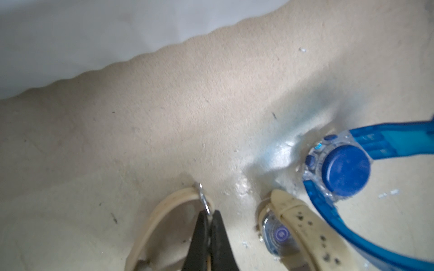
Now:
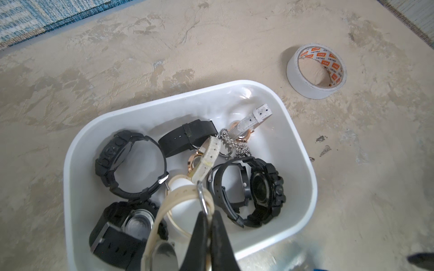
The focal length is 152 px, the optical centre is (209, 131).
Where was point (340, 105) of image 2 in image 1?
out of view
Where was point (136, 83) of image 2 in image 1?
out of view
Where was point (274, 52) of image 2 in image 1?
out of view
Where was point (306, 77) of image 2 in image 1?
out of view
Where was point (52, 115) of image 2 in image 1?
out of view
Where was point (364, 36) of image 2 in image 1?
out of view
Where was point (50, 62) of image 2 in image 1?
out of view
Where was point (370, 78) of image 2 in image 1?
out of view
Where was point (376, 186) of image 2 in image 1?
out of view
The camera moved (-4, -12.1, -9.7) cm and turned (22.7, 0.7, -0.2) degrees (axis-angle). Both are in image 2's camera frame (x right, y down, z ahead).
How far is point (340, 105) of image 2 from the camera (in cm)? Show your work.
Match in image 1: out of view, so can't triangulate
Depth ~ 26.0 cm
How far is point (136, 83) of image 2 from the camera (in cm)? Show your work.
Match in image 1: out of view, so can't triangulate
Depth ~ 24.4 cm
